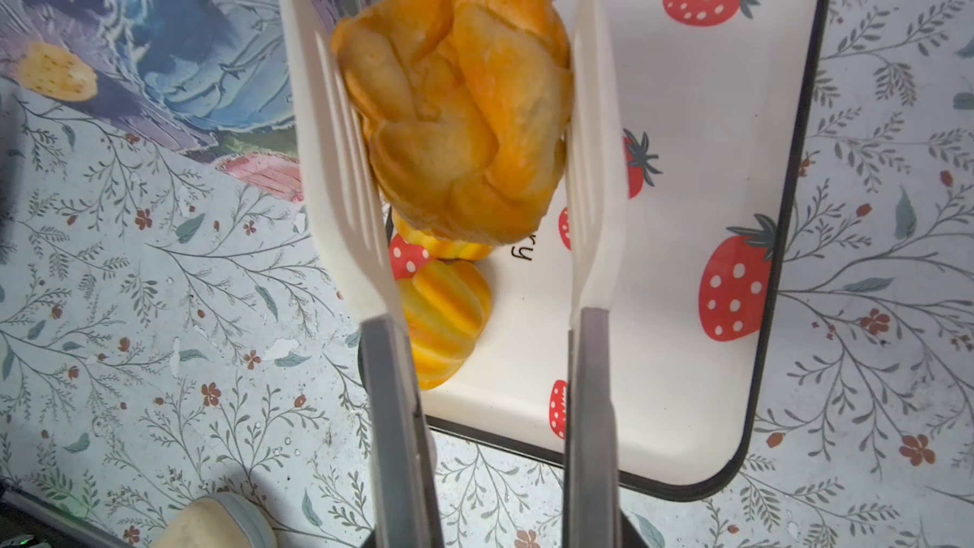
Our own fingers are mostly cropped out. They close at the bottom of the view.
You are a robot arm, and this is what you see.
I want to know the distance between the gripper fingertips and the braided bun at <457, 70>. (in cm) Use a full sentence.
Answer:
The Euclidean distance from the gripper fingertips to the braided bun at <457, 70> is 11.4 centimetres.
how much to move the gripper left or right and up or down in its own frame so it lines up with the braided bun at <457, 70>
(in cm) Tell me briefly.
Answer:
Move 1.2 centimetres left and 9.9 centimetres up.
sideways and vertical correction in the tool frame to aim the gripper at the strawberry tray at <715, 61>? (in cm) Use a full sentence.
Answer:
It's 15.1 centimetres right and 12.2 centimetres up in the gripper's frame.
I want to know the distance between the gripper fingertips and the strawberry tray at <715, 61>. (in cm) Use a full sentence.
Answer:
The Euclidean distance from the gripper fingertips to the strawberry tray at <715, 61> is 30.7 centimetres.
